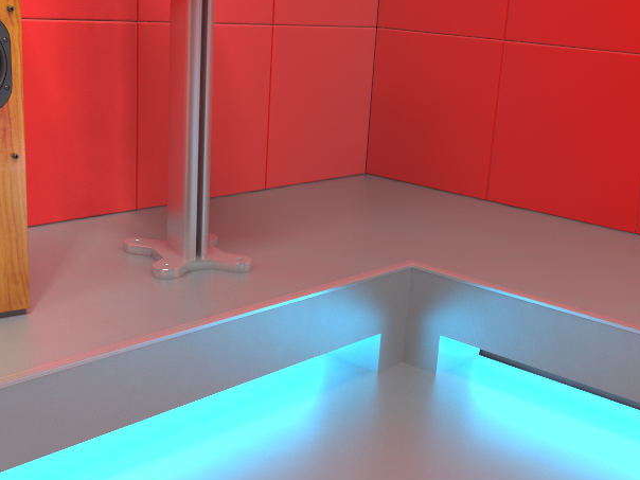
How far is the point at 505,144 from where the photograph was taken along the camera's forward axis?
9.61 feet

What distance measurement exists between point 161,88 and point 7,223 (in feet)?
3.16

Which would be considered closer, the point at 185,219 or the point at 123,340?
the point at 123,340

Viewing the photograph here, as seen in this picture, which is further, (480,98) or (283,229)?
(480,98)

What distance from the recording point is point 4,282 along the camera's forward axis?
171 cm

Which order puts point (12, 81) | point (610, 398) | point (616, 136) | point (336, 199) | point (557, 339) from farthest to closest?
point (336, 199)
point (616, 136)
point (610, 398)
point (557, 339)
point (12, 81)

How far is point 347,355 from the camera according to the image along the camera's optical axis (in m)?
2.29

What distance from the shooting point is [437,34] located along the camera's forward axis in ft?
9.97

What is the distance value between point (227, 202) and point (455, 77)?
86 cm

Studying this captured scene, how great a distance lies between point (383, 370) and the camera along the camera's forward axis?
2244mm

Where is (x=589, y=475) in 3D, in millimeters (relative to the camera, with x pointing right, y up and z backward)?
(523, -456, -1798)

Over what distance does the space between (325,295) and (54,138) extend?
0.83 m

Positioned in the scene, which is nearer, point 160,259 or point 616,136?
point 160,259

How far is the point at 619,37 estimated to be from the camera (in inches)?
104

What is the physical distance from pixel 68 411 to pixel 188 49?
82 centimetres

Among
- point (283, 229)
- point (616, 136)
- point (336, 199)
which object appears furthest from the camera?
point (336, 199)

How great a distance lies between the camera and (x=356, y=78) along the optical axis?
125 inches

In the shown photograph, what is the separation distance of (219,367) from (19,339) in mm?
380

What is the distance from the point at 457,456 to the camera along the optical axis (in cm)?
184

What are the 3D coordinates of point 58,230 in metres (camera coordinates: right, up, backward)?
(-0.65, 0.02, -2.34)

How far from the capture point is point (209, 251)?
2.16 m

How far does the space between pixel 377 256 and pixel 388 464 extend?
63 centimetres

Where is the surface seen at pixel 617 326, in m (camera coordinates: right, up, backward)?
(0.61, -0.18, -1.91)
